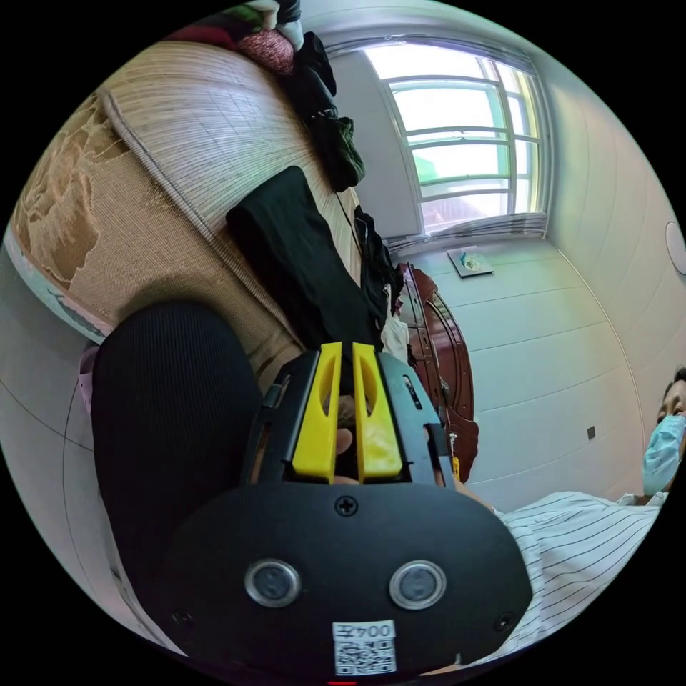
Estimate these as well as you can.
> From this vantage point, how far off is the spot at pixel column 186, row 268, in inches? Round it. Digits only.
5
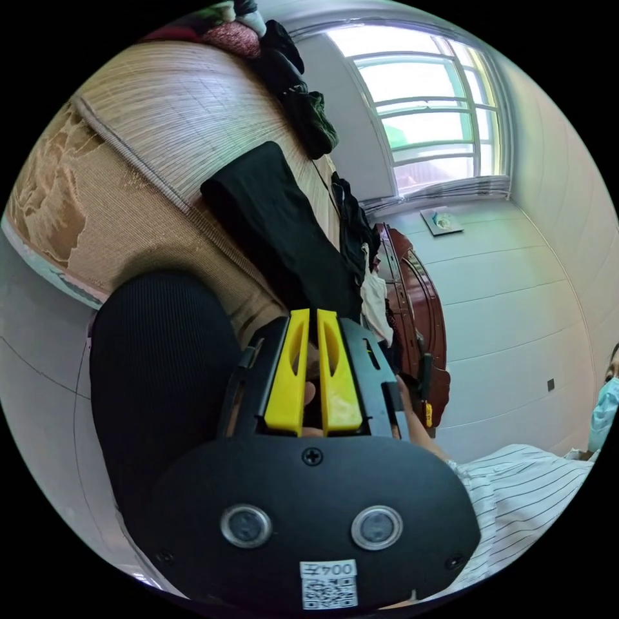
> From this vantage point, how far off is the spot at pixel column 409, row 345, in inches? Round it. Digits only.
56
